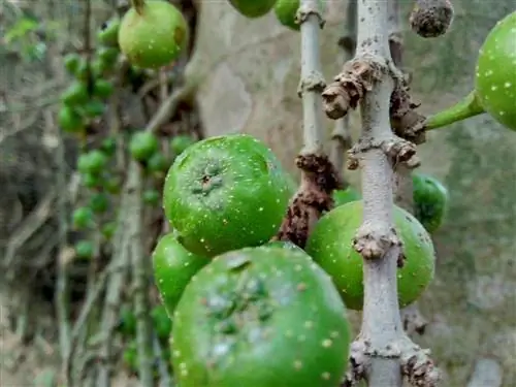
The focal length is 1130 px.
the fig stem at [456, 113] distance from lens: 31.3 cm
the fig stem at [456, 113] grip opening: 0.4 cm
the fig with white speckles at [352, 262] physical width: 3.4 cm
